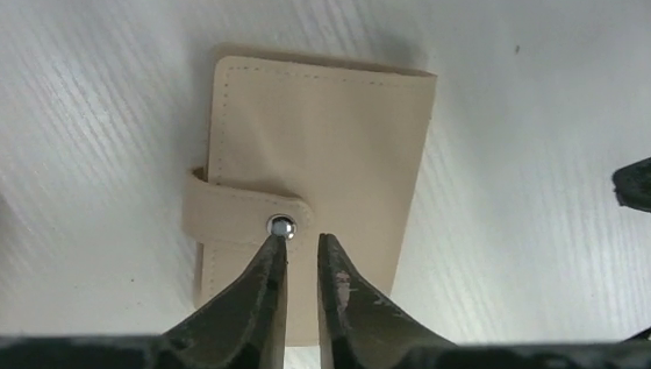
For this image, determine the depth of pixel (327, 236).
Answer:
About 13.9 cm.
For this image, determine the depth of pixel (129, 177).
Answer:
About 17.2 cm.
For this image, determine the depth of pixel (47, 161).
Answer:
About 16.4 cm.
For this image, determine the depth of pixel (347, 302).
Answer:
About 9.2 cm.
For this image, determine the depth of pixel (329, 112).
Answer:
About 16.1 cm.
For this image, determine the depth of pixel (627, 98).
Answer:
About 20.9 cm.
